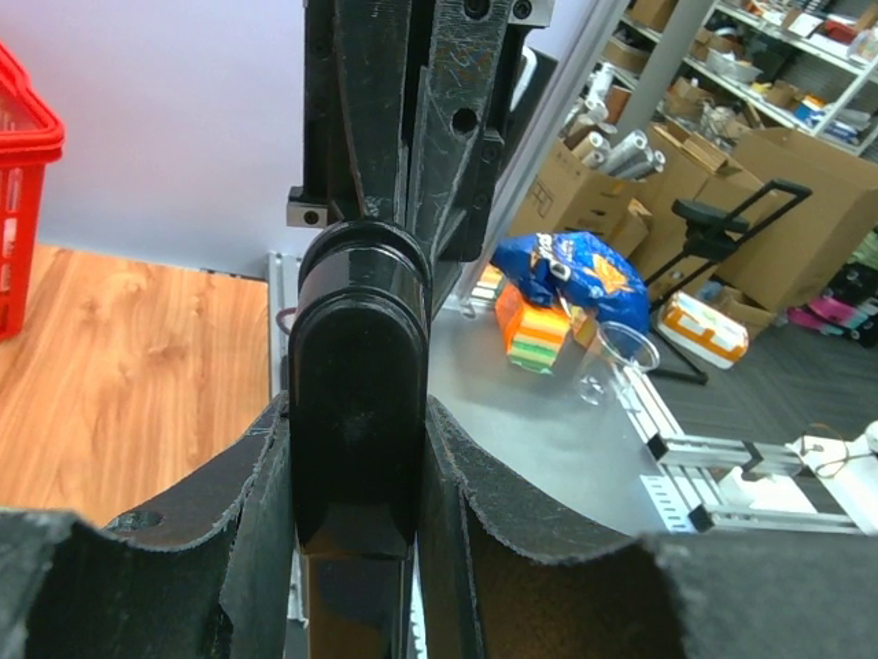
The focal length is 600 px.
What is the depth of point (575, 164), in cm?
254.3
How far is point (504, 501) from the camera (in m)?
0.083
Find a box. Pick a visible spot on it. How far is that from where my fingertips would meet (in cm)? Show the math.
Where the fingertips would meet: at (357, 404), depth ≈ 14.9 cm
Box: at (786, 261), depth ≈ 294.7 cm
Ahead = object depth - fingertip depth = 294.7 - 14.9 = 279.8 cm
Right of the fingertips ≈ 212.5 cm
Down from the fingertips ≈ -38.5 cm
Distance = √(ahead² + right² + down²) = √(279.8² + 212.5² + (-38.5)²) = 353.4 cm
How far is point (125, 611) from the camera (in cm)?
4.7
